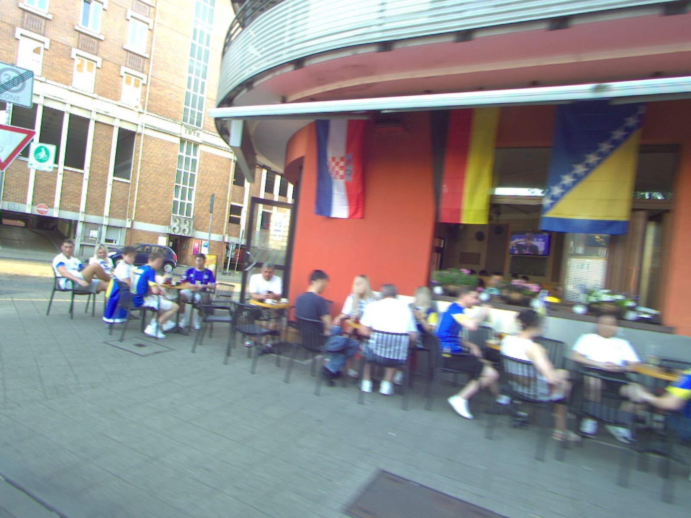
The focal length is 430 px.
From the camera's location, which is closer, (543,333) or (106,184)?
(543,333)

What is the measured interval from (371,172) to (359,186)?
1.04 ft

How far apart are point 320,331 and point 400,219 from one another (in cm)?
241

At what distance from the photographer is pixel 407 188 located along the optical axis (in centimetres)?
639

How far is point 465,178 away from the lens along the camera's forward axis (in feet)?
18.8

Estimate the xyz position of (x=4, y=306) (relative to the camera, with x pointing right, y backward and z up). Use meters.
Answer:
(-6.03, -7.18, -0.81)

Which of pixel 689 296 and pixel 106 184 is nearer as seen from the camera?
pixel 689 296

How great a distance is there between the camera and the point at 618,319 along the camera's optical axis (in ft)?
16.4

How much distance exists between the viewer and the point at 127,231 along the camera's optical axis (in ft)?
85.9

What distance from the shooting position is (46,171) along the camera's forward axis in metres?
6.67

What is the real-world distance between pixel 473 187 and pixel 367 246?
5.75 ft

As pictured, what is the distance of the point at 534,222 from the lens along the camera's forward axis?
1391 centimetres

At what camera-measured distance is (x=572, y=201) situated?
5253 millimetres

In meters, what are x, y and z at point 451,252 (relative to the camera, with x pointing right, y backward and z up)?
(3.89, -16.06, 0.24)

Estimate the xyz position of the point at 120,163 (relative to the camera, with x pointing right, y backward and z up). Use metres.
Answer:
(-16.07, -29.65, 6.55)

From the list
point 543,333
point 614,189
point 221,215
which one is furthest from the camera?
point 221,215

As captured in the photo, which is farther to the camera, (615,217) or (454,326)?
(615,217)

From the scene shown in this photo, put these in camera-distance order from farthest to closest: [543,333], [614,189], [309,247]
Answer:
[309,247], [614,189], [543,333]

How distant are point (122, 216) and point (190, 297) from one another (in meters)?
22.2

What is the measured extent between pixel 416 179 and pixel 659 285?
10.7 feet

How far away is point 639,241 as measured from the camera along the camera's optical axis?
547 centimetres

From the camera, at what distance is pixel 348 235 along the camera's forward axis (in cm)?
675

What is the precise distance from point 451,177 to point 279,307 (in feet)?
9.54
